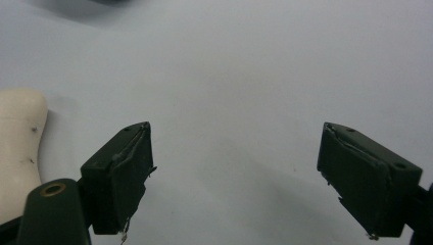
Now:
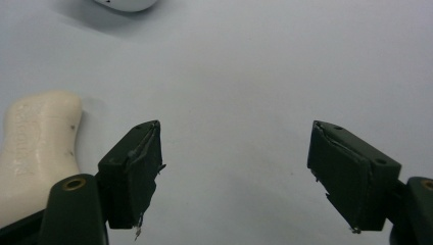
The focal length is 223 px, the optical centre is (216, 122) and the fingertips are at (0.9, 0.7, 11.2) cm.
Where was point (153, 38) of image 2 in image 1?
[134, 26]
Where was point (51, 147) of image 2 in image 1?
[6, 153]
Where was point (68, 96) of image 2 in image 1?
[30, 94]
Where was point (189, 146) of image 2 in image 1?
[175, 146]
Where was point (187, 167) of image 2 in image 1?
[173, 169]
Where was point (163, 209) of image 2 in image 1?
[147, 213]
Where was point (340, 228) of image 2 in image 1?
[355, 233]
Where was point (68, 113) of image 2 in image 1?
[29, 114]
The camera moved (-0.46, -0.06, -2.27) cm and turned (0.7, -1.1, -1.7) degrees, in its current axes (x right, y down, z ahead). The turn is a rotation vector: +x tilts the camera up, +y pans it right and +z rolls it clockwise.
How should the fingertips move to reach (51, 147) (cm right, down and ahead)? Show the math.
Match in image 1: (6, 153)
Lens distortion: small
Without the rotation = (6, 153) rotated by (-0.7, 1.1, 1.7) degrees = (13, 149)
Parallax in x = 13 - 51 = -38 px
Pixels from centre = 13 - 216 = -203 px
Depth = (focal length * move right - pixels from centre * move ahead) / parallax = (223 * (-0.46) - (-203) * (-2.27)) / (-38) = (-102.58 - 460.81) / (-38) = -563.39 / (-38) = 14.8 cm
Right of the camera = (x - centre x) * depth / focal length = (51 - 216) * 14.8 / 223 = -11.0 cm
Down from the camera = (y - centre y) * depth / focal length = (147 - 122) * 14.8 / 223 = 1.7 cm
From the fingertips = (right, down, depth) - fingertips = (-11.0, 1.7, 14.8) - (0.9, 0.7, 11.2) = (-11.9, 1.0, 3.6) cm
Is that point where the fingertips would close? no
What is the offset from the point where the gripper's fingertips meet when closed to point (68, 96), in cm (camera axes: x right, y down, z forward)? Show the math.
Match in image 1: (30, 94)
Lens distortion: small
Without the rotation = (30, 94) rotated by (-0.7, 1.1, 1.7) degrees = (38, 92)
Parallax in x = 38 - 68 = -30 px
Pixels from centre = 38 - 216 = -178 px
Depth = (focal length * move right - pixels from centre * move ahead) / parallax = (223 * (-0.46) - (-178) * (-2.27)) / (-30) = (-102.58 - 404.06) / (-30) = -506.64 / (-30) = 16.9 cm
Right of the camera = (x - centre x) * depth / focal length = (68 - 216) * 16.9 / 223 = -11.2 cm
Down from the camera = (y - centre y) * depth / focal length = (96 - 122) * 16.9 / 223 = -2.0 cm
From the fingertips = (right, down, depth) - fingertips = (-11.2, -2.0, 16.9) - (0.9, 0.7, 11.2) = (-12.1, -2.7, 5.7) cm
Is that point where the fingertips would close? no
